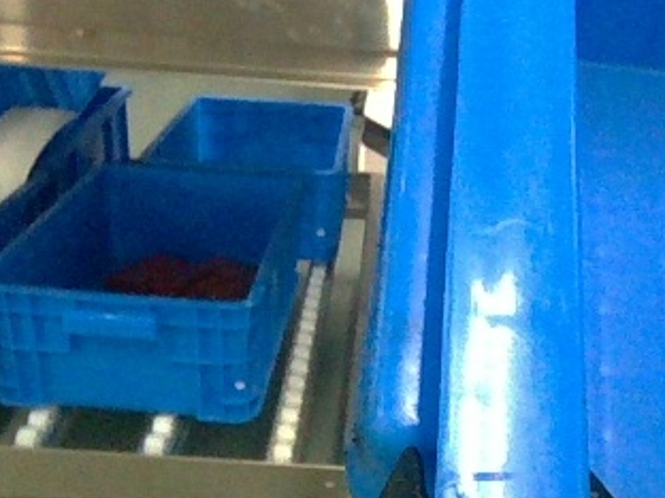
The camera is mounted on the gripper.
For this image, determine the depth of pixel <190, 347>. Tell me briefly.
=> About 1.01 metres from the camera.
What's the distance from my viewpoint to pixel <463, 286>? Tell me briefly.
=> Somewhere near 0.09 metres.
Tell me the distance from the viewpoint to pixel <47, 139>. Tell me briefly.
=> Approximately 1.31 metres.
